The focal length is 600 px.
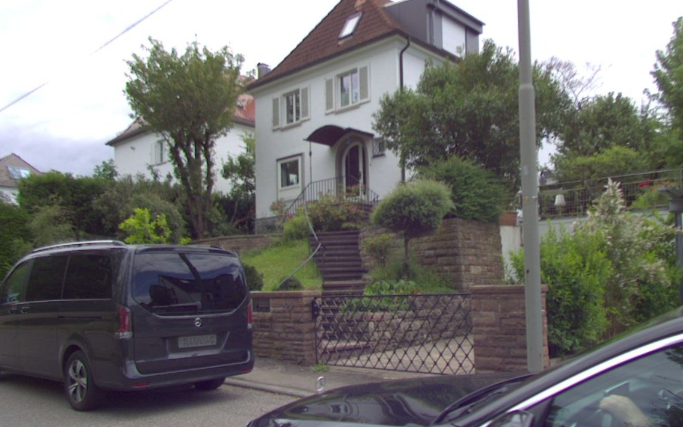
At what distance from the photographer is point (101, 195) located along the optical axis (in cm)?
2224

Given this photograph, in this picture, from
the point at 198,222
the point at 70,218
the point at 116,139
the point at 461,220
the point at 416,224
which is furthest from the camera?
the point at 116,139

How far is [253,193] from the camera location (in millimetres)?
32987

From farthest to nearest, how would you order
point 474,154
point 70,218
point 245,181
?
point 245,181 > point 70,218 > point 474,154

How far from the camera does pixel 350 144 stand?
23.3m

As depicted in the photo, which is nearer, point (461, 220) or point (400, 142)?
point (461, 220)

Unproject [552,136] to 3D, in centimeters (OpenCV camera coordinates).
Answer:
(540, -191, 1537)

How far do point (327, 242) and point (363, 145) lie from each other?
6351mm

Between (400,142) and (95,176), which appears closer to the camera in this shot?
(400,142)

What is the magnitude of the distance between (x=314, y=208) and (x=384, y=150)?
11.6 feet

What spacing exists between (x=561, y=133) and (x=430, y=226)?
5338 millimetres

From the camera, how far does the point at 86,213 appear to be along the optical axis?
77.6 ft

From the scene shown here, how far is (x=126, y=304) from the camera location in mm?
6318

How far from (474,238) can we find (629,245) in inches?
211

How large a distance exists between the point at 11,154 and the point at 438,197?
2271 inches

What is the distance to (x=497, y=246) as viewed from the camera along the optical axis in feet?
50.1

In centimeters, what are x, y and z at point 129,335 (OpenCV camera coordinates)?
(-222, 124, 631)

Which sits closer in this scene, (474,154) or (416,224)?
(416,224)

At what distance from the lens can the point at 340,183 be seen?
76.4 ft

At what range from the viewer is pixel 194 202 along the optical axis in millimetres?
25181

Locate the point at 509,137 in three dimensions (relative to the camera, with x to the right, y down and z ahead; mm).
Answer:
(4151, -1816, 14863)

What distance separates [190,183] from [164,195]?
10.1 ft

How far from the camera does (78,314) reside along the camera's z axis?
6736mm
